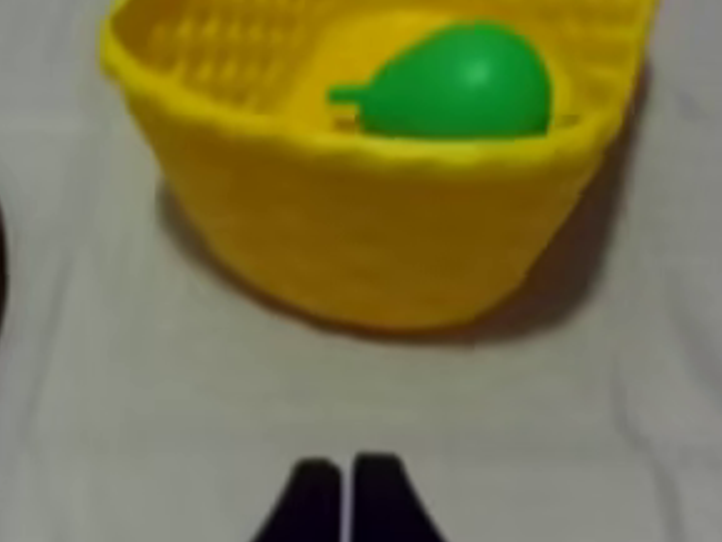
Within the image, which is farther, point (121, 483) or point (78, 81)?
point (78, 81)

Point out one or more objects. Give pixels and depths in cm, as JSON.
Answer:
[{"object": "yellow basket", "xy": [266, 206], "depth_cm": 30.9}, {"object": "pear", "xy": [453, 78], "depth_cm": 37.0}]

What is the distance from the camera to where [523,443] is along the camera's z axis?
330 millimetres

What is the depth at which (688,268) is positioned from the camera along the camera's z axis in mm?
375

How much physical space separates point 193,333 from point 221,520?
7.9 centimetres

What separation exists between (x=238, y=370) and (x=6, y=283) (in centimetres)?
11.0

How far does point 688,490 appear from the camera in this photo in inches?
12.39

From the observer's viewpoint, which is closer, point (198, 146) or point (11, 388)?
point (198, 146)

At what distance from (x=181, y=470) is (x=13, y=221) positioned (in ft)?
0.49

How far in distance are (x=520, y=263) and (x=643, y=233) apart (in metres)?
0.09

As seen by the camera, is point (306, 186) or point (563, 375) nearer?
point (306, 186)

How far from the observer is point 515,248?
31.7 cm

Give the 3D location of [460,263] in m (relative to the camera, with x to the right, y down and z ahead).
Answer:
(0.032, -0.002, 0.315)

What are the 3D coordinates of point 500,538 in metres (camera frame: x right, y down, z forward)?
(0.046, 0.088, 0.308)

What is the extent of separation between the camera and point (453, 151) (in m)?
0.27

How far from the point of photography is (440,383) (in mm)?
347

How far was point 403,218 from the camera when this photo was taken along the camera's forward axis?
0.29 metres

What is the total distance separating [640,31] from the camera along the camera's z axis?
0.30m
